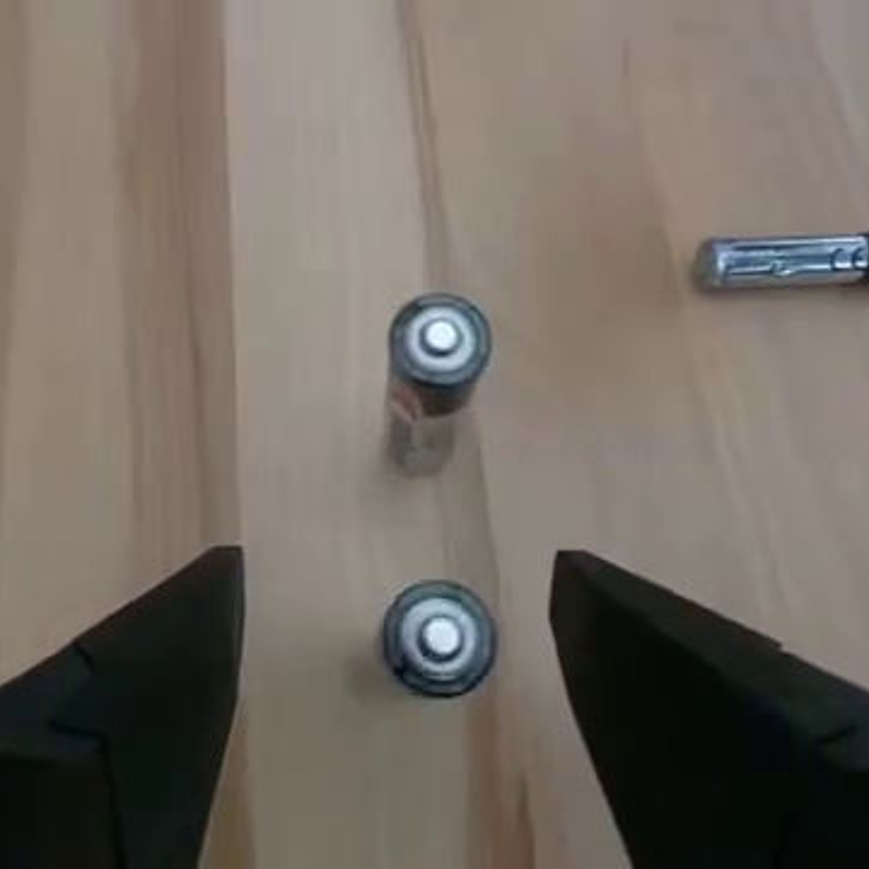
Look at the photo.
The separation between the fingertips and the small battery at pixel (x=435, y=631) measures 1.9 centimeters.
